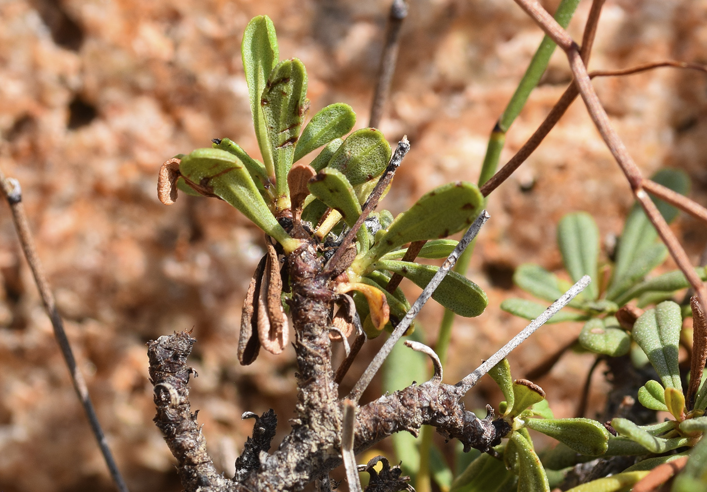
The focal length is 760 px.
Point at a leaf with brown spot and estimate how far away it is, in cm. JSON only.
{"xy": [284, 116], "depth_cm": 9.6}
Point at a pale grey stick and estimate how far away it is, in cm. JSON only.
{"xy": [416, 307], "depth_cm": 9.2}
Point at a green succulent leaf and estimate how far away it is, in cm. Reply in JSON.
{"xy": [259, 75], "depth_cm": 9.9}
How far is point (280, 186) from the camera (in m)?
0.10
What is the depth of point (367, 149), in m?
0.10
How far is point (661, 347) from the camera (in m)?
0.10
